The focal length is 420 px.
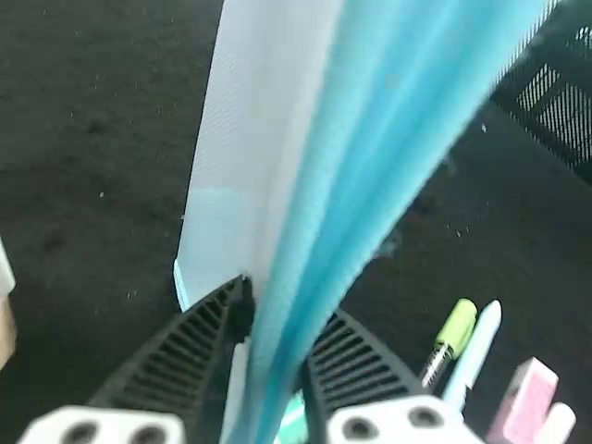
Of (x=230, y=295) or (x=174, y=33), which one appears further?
(x=174, y=33)

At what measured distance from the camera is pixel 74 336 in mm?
200

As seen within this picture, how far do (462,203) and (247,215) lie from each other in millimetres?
242

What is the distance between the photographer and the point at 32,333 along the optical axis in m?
0.196

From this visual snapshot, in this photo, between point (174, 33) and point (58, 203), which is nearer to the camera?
point (58, 203)

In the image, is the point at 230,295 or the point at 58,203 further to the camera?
the point at 58,203

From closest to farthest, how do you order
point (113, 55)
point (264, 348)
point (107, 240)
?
point (264, 348) → point (107, 240) → point (113, 55)

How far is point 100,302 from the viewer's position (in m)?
0.213

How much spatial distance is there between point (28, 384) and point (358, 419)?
0.169 metres

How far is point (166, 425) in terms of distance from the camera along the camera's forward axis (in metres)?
0.074

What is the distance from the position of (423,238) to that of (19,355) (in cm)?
24.6

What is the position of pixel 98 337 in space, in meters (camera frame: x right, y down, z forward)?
(-0.092, 0.058, 0.203)

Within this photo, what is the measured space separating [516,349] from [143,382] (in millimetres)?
250

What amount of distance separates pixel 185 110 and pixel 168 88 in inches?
1.06

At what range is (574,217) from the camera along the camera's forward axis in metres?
0.357

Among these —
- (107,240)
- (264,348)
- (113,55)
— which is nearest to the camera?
(264,348)

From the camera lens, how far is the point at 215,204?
0.171 m

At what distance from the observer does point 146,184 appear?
26.3cm

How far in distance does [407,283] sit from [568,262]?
148 mm

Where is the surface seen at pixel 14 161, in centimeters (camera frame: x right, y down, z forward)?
(-16.3, -3.2, 24.8)

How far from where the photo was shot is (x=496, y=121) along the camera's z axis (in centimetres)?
41.6

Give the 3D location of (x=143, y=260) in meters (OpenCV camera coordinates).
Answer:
(-0.081, 0.024, 0.233)

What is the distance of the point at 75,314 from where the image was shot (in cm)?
20.6
